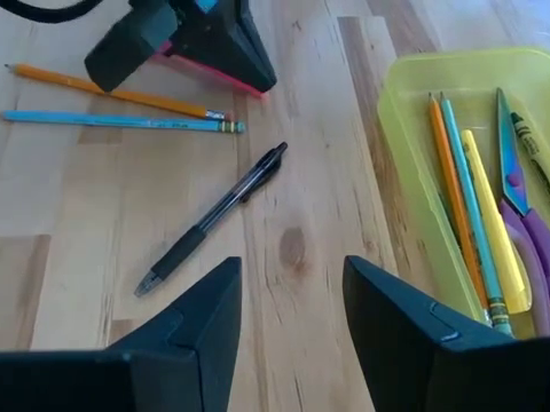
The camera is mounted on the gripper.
Q1. Looking at this photo's reflection in a mirror, which side of the picture is the purple-handled scissors on, right or left?
(A) left (B) right
A1. A

Q2. In image pixels, stepping by dx = x of the light blue pencil at pixel x=59, y=118 minus x of the purple-handled scissors moves you which way, left or right?
(A) right (B) left
A2. B

Q3. To approach the light blue pencil at pixel x=59, y=118 from its side facing toward the gripper, should you come in from the right or left, in the camera's view?
(A) left (B) right
A3. B

Q4. If this photo were cropped to just its right half, would most of the orange pencil at pixel x=463, y=229 survive the crop?
(A) no (B) yes
A4. B

